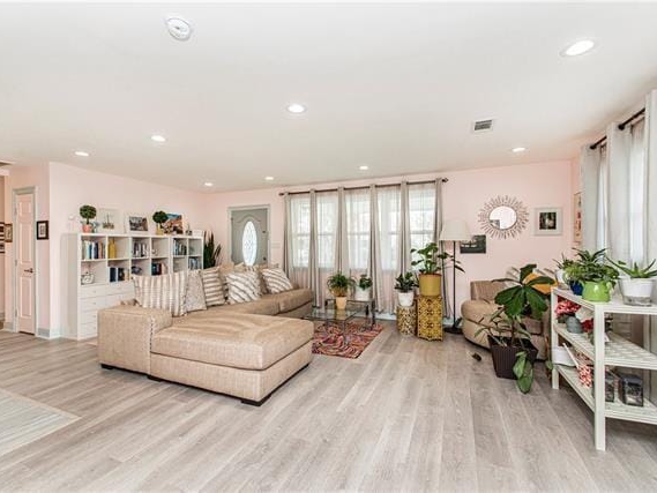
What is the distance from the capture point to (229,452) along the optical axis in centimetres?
177

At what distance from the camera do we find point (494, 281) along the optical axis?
4161 mm

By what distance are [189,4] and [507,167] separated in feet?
14.4

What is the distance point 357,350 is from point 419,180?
2796mm

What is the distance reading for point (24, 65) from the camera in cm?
182

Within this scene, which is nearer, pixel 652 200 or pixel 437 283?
pixel 652 200

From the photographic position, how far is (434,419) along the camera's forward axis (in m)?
2.10

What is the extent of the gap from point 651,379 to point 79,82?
175 inches

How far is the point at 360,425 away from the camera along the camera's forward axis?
2044 mm

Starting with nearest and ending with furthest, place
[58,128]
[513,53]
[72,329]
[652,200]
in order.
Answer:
[513,53], [652,200], [58,128], [72,329]

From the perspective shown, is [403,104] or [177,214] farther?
[177,214]

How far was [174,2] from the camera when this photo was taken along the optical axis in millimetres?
1344

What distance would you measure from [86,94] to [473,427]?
11.8 ft

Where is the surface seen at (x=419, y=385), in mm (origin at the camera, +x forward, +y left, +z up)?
(2648, -804, -1227)

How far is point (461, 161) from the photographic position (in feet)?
13.2

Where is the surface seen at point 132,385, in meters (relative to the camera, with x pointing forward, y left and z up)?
(2.62, 1.74, -1.22)

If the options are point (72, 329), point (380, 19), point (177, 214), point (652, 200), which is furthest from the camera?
point (177, 214)

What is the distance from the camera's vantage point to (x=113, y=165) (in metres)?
4.13

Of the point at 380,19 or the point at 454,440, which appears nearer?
the point at 380,19

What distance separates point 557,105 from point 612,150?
0.71m

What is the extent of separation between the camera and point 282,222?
5709 mm

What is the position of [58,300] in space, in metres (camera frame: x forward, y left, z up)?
(4.04, 3.68, -0.74)

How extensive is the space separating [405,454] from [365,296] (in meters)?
3.15
